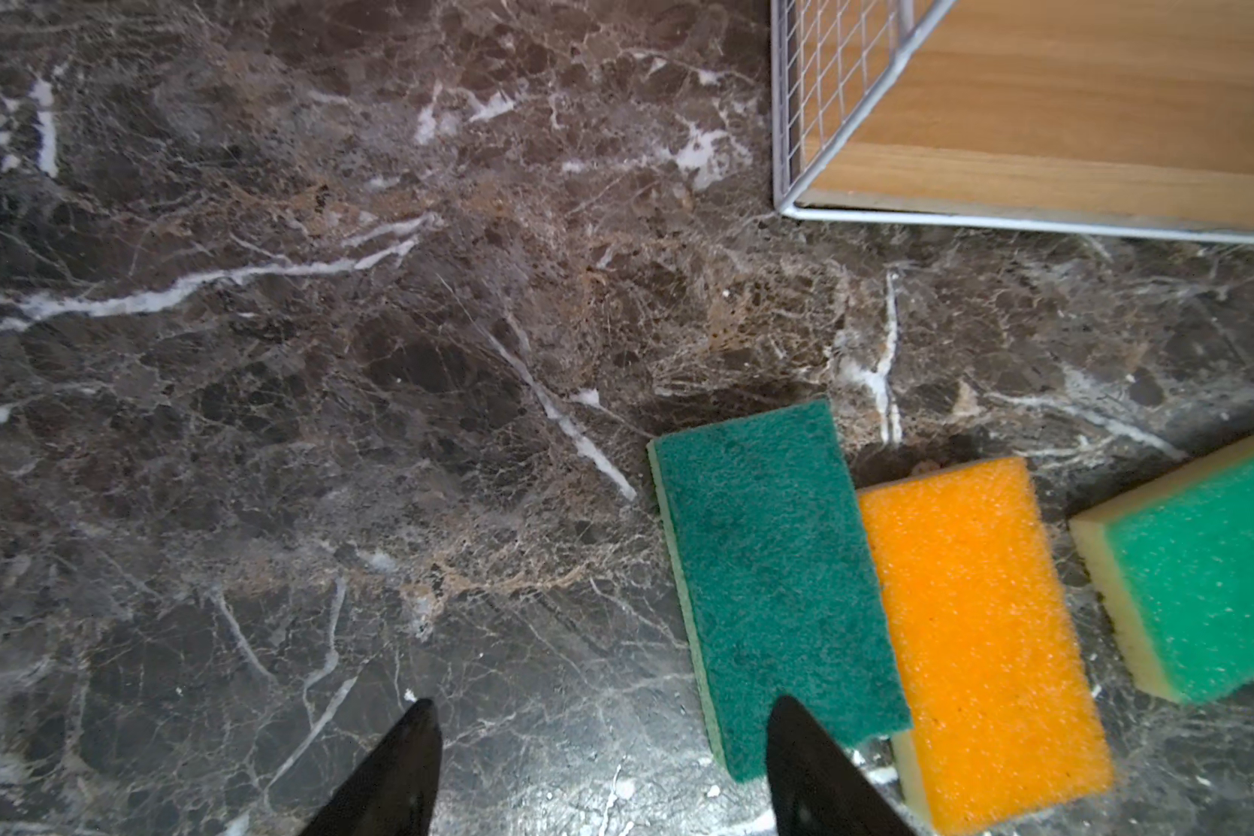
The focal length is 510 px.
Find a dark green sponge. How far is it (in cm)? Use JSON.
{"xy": [776, 580], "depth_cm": 18.4}
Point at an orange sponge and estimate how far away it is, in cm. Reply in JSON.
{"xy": [1001, 749], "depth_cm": 18.3}
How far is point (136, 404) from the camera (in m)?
0.20
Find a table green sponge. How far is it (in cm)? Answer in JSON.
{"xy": [1172, 568], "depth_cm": 19.5}
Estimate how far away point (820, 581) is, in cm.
18.5
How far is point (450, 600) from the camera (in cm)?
19.5
